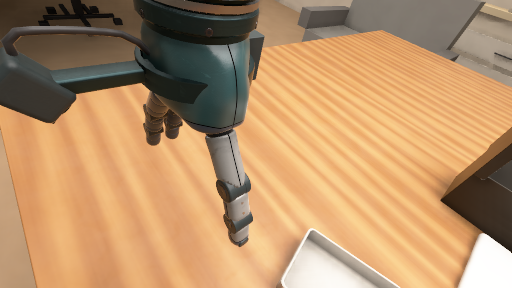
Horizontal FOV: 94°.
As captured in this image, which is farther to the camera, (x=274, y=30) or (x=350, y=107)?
(x=274, y=30)

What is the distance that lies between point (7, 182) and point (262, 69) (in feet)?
4.150

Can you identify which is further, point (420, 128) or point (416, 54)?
point (416, 54)

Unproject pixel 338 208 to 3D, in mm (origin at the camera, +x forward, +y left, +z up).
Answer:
(399, -137, -107)

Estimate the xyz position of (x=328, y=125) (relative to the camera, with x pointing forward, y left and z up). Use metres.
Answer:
(0.568, -0.171, 0.044)

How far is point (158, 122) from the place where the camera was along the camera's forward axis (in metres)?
0.205

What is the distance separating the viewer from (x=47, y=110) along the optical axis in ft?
0.329

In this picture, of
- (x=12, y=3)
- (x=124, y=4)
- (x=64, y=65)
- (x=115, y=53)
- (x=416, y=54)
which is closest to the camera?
(x=416, y=54)

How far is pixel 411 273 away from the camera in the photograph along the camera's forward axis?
0.341 meters

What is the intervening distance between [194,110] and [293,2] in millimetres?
4946

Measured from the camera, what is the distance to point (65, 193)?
1.078 feet

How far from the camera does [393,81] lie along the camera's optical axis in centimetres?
84.1

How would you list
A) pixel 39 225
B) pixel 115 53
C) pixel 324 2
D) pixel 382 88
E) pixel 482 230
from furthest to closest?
pixel 324 2
pixel 115 53
pixel 382 88
pixel 482 230
pixel 39 225

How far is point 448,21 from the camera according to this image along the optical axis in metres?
1.760

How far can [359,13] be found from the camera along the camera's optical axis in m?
2.196

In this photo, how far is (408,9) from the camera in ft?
6.279

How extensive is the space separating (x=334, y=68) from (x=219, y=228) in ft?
2.280

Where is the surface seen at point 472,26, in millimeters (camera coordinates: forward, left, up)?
(2236, -2012, 1092)

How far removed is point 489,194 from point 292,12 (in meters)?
4.507

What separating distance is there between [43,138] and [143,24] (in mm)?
398

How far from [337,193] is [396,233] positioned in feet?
0.348

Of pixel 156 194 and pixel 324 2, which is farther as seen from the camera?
pixel 324 2

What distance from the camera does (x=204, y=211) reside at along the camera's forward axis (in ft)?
1.144
